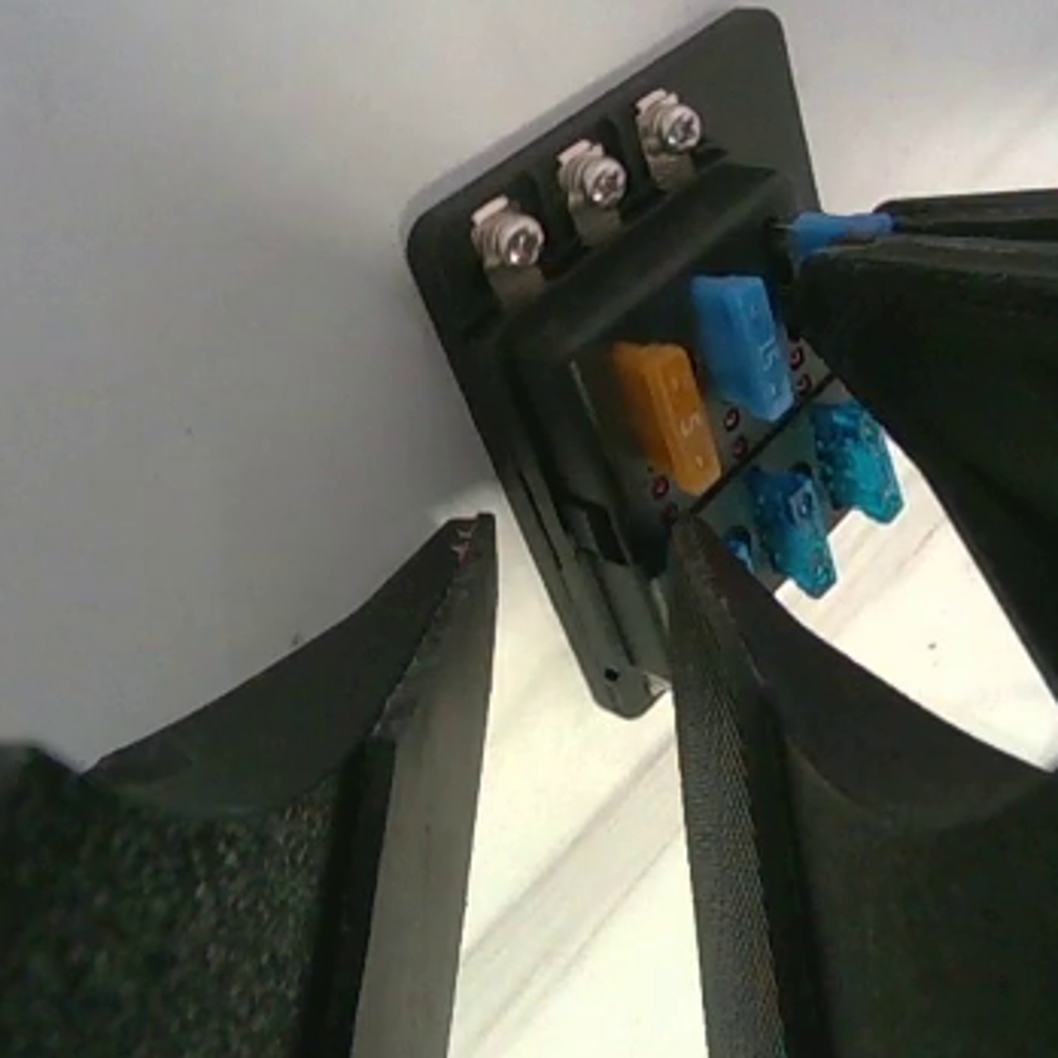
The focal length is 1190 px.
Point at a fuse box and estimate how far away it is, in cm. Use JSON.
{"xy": [603, 275], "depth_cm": 14.7}
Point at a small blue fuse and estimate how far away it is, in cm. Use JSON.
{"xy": [785, 503], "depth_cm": 16.3}
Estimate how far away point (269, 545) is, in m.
0.136
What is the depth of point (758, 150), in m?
0.174
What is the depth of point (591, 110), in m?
0.153
